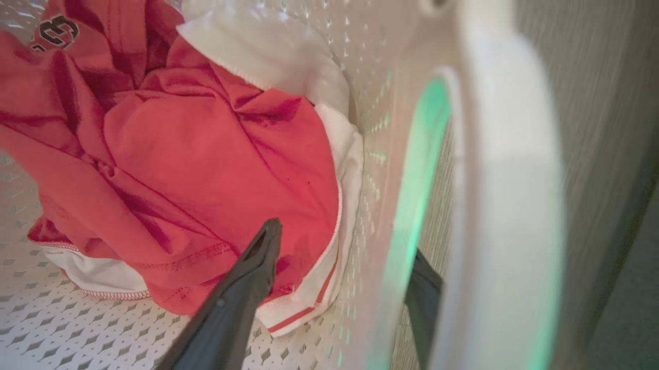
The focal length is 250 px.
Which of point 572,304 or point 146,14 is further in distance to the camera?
point 572,304

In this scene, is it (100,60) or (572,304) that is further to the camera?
(572,304)

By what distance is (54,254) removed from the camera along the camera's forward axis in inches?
7.01

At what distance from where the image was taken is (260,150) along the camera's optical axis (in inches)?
5.97

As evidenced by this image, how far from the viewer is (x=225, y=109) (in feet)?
0.482

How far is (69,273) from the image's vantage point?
0.176 meters

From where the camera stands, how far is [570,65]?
158 mm

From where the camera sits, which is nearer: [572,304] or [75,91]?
[75,91]

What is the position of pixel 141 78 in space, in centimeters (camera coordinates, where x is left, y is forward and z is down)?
(12.3, 16.3, -7.0)

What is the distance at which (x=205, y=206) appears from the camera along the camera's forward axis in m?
0.151

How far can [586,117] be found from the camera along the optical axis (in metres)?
0.160

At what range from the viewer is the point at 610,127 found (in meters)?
0.157

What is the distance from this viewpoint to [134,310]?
0.601 ft

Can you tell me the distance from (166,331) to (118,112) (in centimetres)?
14.9

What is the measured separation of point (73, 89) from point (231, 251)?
13.4 cm

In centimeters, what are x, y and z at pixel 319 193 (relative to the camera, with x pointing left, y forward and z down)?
(0.5, 14.5, 0.6)

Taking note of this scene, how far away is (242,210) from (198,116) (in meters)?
0.061

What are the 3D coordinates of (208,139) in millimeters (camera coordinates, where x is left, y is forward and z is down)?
(70, 147, -26)

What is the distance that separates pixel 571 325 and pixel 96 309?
0.346 m

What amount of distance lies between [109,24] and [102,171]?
0.272ft

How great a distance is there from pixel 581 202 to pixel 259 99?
22.3 centimetres
